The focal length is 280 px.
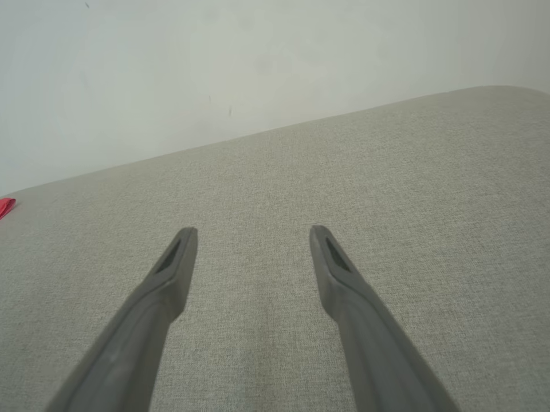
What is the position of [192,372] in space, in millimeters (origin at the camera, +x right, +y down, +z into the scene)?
(-54, 109, 171)

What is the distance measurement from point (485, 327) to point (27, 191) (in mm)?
694

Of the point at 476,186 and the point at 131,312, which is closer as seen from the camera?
the point at 131,312

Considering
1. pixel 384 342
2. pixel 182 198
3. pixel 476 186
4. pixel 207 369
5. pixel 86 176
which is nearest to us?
pixel 384 342

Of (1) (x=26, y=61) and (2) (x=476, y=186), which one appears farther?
(1) (x=26, y=61)

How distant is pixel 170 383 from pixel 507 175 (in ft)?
1.020

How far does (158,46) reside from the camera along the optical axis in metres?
0.533

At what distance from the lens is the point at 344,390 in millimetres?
147

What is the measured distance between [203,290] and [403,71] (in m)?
0.550

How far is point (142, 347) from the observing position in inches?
2.50

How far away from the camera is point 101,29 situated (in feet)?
1.696

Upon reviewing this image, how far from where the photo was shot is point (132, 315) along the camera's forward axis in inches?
2.70

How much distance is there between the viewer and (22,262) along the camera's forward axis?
0.295 meters

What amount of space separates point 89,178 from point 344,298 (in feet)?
1.679

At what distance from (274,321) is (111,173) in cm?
41.0

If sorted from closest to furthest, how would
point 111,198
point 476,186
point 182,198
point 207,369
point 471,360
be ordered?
point 471,360 < point 207,369 < point 476,186 < point 182,198 < point 111,198

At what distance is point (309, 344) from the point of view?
0.558ft

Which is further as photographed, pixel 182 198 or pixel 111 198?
pixel 111 198

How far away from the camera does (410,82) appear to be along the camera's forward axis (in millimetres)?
561

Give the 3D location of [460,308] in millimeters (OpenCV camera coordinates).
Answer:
(112, 62, 166)

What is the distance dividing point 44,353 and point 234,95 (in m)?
0.523

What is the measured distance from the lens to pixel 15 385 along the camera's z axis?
188 mm

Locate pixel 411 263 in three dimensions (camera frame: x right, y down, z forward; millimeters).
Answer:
(95, 40, 196)
